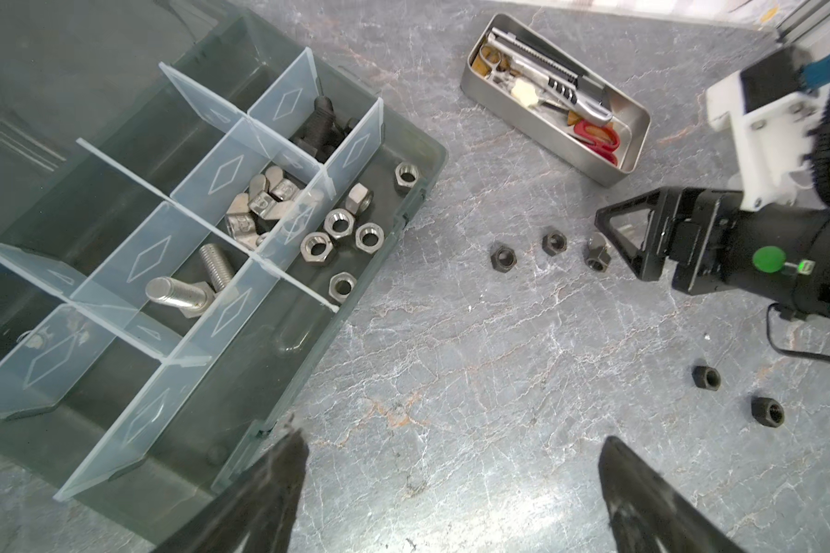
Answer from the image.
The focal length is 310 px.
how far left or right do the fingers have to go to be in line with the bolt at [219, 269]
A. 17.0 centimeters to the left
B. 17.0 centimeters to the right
A. 17.0 centimeters to the left
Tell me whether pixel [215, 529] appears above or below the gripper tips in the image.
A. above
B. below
B. below
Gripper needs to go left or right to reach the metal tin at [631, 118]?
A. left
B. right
B. right
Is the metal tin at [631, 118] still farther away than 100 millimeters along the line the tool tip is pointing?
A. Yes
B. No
A. Yes
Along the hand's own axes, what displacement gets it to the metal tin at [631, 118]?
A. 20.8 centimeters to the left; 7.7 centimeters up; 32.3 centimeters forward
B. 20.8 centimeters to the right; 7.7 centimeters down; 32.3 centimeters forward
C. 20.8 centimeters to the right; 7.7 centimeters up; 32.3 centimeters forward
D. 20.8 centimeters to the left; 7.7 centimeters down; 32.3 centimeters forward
C. 20.8 centimeters to the right; 7.7 centimeters up; 32.3 centimeters forward
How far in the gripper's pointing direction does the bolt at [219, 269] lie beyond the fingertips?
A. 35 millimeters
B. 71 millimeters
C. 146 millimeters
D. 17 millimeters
C. 146 millimeters
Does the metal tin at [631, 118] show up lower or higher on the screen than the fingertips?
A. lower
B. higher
B. higher
